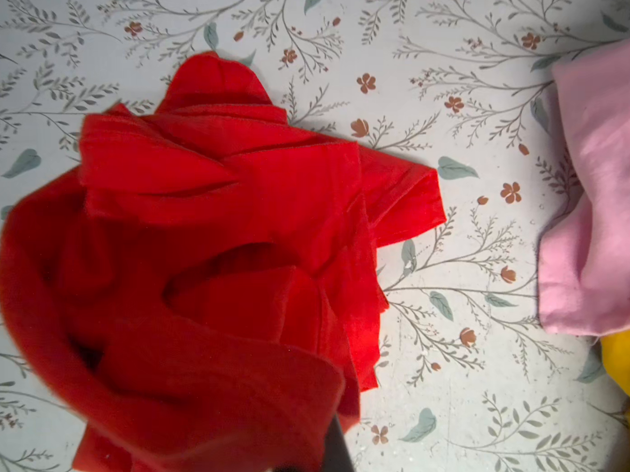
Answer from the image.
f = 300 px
How far away from the viewer does the point at (x=255, y=64) sit? I need it in cm.

26.4 cm

Which has the larger distance to the camera, the point at (x=306, y=243) or the point at (x=229, y=10)?

the point at (x=229, y=10)

Compute the norm of the vector from the point at (x=255, y=64) to the point at (x=464, y=247). I need it in cm.

22.2 cm

Say the depth of the point at (x=464, y=247). I need it in cm.

23.0 cm

Checking: how far is the point at (x=232, y=218) from my camera right now? I need it in cm.

18.1 cm

